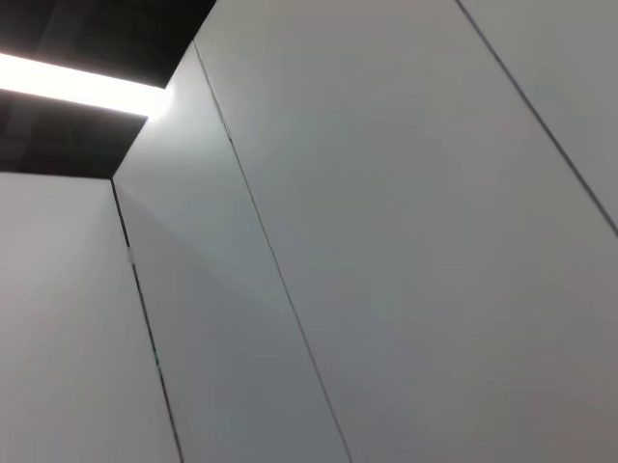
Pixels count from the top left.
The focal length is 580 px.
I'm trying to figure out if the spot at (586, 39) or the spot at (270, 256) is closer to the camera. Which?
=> the spot at (586, 39)
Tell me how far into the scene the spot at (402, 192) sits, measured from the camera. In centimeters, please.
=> 63.2cm
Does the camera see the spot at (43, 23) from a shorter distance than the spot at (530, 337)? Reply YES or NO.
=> NO
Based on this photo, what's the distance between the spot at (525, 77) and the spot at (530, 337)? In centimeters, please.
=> 23.1cm
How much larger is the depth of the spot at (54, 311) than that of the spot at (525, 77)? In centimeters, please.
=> 47.5cm
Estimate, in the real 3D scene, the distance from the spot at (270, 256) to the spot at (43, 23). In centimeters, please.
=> 221.7cm
